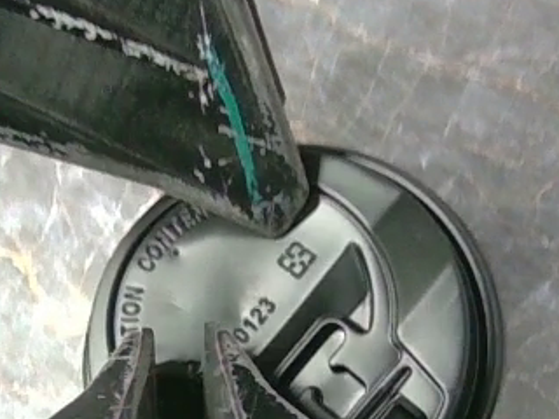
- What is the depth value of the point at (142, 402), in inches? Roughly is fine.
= 4
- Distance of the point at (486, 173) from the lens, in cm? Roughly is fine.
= 27
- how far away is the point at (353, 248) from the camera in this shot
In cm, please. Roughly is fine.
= 16
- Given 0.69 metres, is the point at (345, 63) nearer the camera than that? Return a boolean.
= True
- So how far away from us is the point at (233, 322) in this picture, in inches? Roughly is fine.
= 6
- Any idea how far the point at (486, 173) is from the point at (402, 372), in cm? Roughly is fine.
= 14
